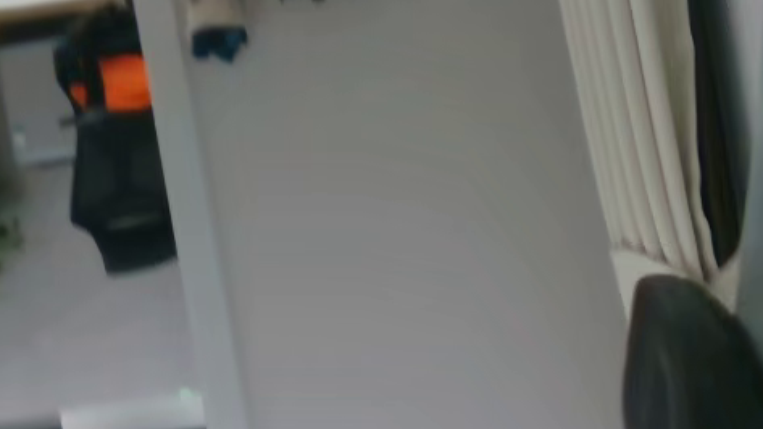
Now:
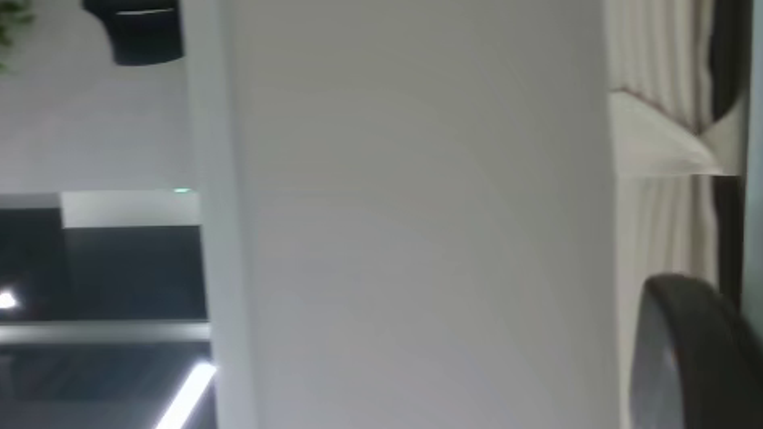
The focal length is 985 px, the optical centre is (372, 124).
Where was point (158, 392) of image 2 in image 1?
out of view
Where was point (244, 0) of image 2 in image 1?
[235, 202]
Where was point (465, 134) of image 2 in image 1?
[472, 312]
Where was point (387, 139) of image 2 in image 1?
[394, 326]
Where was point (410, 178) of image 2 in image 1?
[422, 364]
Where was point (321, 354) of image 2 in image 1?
out of view
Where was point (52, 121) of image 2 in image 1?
[47, 343]
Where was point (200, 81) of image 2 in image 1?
[198, 288]
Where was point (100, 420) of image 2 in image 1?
out of view
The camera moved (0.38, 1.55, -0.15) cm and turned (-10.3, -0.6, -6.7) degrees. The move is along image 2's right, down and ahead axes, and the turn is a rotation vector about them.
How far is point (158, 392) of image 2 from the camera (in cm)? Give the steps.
Match in image 1: out of view, so can't triangulate
Depth ≈ 475.5 cm
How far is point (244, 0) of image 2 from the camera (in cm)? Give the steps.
Match in image 1: (235, 202)
Lens distortion: small
Without the rotation = (235, 202) rotated by (10.3, 0.6, 6.7) degrees = (247, 9)
Disparity in y = 9 - 0 = 9 px, too small to triangulate
Depth ≈ 164.3 cm
